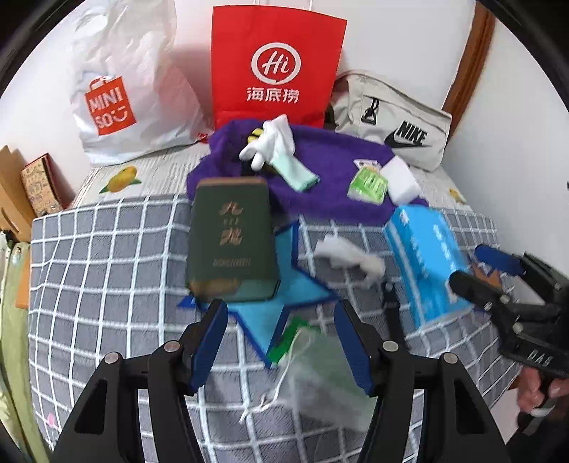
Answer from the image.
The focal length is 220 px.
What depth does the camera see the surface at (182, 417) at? Around 4 centimetres
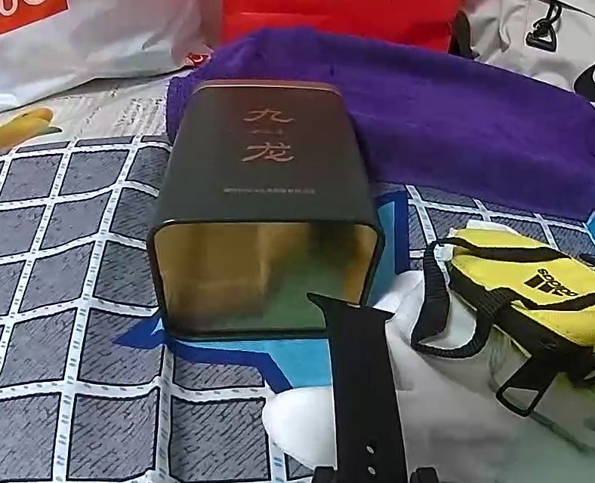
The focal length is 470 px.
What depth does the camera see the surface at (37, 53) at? Around 33 centimetres
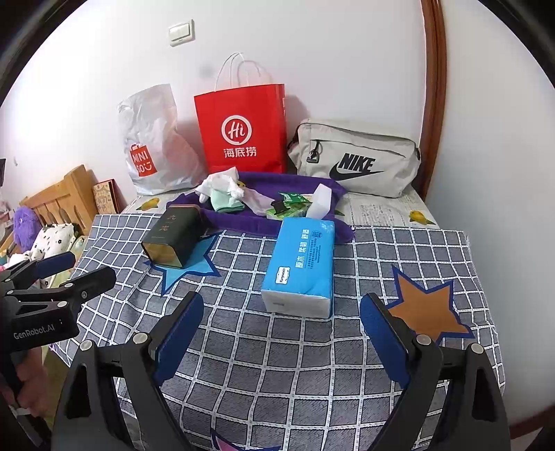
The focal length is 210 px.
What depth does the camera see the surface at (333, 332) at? Around 25 centimetres
